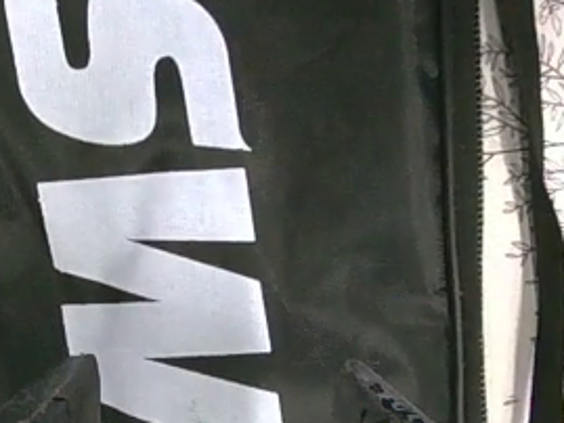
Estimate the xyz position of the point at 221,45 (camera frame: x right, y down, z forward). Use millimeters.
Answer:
(-15, -39, 197)

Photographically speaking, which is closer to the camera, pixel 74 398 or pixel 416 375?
pixel 74 398

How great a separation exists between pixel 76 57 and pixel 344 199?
7.3 cm

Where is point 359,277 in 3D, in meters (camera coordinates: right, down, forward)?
(0.019, 0.017, 0.210)

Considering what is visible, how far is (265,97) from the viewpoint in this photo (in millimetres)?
200

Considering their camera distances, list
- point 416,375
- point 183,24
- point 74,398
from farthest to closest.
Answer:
point 416,375 → point 183,24 → point 74,398

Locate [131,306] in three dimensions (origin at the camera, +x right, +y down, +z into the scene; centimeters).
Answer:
(-3.6, 2.3, 19.4)

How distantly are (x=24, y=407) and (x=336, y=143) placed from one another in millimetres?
115

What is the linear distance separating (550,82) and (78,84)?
0.134 meters

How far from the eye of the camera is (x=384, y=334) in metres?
0.215

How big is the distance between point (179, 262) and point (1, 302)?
4.3 cm

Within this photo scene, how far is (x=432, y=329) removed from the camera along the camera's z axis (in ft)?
0.721

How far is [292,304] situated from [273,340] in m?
0.010

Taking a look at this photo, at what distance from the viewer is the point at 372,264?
211 millimetres

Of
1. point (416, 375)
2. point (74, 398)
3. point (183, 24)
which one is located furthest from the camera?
point (416, 375)

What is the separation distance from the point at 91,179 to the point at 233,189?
34 millimetres

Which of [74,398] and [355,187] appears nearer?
[74,398]

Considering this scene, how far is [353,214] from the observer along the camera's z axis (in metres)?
0.207

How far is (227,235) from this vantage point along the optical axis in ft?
0.650

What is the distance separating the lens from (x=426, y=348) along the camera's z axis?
220 millimetres

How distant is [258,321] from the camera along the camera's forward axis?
201 millimetres

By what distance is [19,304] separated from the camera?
0.617ft
